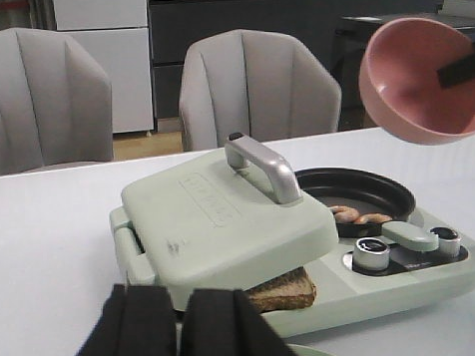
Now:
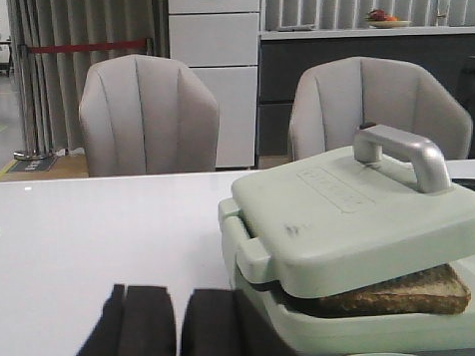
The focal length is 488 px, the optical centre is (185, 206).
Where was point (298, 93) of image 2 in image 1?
[186, 68]
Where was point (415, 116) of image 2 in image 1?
[293, 86]
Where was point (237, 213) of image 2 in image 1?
[126, 225]
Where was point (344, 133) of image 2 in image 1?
[231, 107]
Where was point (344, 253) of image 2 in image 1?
[215, 270]
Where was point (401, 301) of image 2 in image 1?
[262, 304]
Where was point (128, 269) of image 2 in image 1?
[27, 283]
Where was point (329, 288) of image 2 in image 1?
hidden
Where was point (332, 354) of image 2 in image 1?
hidden
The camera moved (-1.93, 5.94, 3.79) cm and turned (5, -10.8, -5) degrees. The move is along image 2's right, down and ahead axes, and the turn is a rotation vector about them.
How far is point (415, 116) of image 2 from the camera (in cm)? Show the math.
In image 1: (293, 86)
Lens distortion: small
With the camera's turn undone = (293, 86) rotated by (-5, 10.8, 5) degrees = (401, 139)
Shift in y = 139 - 116 = 23 px
Pixels from centre = 139 - 206 = -67 px
Depth = (focal length · move down - pixels from centre · move ahead) / shift = (488 · 5.94 - (-67) · 3.79) / 23 = (2898.72 - (-253.93)) / 23 = 3152.65 / 23 = 137.1 cm
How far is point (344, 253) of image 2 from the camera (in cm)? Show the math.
In image 1: (215, 270)
Lens distortion: small
With the camera's turn undone = (215, 270) rotated by (-5, 10.8, 5) degrees = (303, 323)
Shift in y = 323 - 253 = 70 px
Pixels from centre = 323 - 206 = 117 px
Depth = (focal length · move down - pixels from centre · move ahead) / shift = (488 · 5.94 - 117 · 3.79) / 70 = (2898.72 - 443.43) / 70 = 2455.29 / 70 = 35.1 cm
